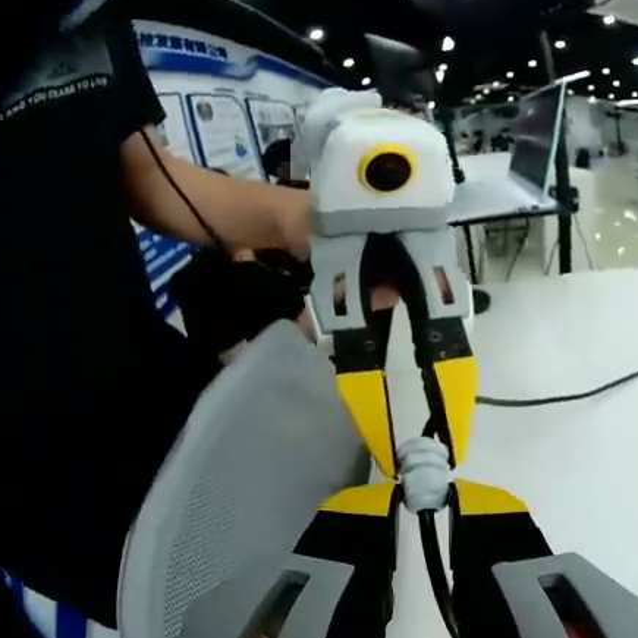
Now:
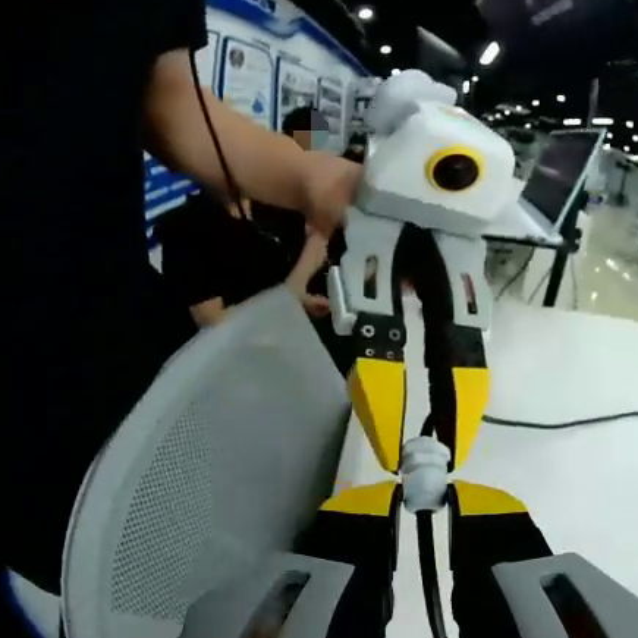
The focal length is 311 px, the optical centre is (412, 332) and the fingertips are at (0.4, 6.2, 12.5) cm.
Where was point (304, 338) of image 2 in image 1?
[314, 362]
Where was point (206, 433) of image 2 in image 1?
[235, 466]
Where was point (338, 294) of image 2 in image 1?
[313, 319]
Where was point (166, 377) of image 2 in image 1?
[190, 422]
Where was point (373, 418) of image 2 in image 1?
[361, 428]
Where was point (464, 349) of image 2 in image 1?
[444, 342]
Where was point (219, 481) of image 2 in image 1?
[255, 507]
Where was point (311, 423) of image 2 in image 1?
[342, 439]
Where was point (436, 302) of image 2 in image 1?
[414, 302]
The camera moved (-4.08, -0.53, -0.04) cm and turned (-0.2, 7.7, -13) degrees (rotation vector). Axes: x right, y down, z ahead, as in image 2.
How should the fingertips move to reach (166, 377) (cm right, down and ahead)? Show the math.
Same point in image 1: (190, 422)
Lens distortion: too large to triangulate
Estimated depth ≈ 17.7 cm
Right of the camera ≈ -18.4 cm
Down from the camera ≈ 3.3 cm
From the fingertips = (right, down, depth) - fingertips = (-18.4, 3.3, 17.7) - (0.4, 6.2, 12.5) = (-18.8, -2.9, 5.2) cm
Is that point where the fingertips would close? no
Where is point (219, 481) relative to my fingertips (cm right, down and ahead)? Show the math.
Same point in image 1: (255, 507)
Lens distortion: too large to triangulate
Estimated depth ≈ 19.5 cm
Right of the camera ≈ -15.6 cm
Down from the camera ≈ 12.1 cm
From the fingertips = (right, down, depth) - fingertips = (-15.6, 12.1, 19.5) - (0.4, 6.2, 12.5) = (-16.0, 5.9, 7.0) cm
Is that point where the fingertips would close? no
